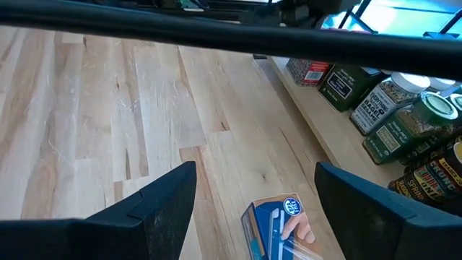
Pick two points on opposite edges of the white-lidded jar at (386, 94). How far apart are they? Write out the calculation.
Actual size ≈ 4.2 cm
Opposite edges: (378, 84), (397, 108)
Size in pixels = √((397 − 378)² + (108 − 84)²) = 31 px
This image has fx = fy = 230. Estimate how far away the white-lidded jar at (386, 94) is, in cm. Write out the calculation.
Distance = focal length × actual size / size in pixels = 230 × 4.2 / 31 = 31.2 cm
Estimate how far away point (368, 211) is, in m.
0.070
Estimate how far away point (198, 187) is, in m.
0.311
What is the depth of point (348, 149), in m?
0.347
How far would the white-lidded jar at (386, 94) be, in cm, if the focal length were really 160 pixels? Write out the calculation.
Distance = focal length × actual size / size in pixels = 160 × 4.2 / 31 = 21.7 cm
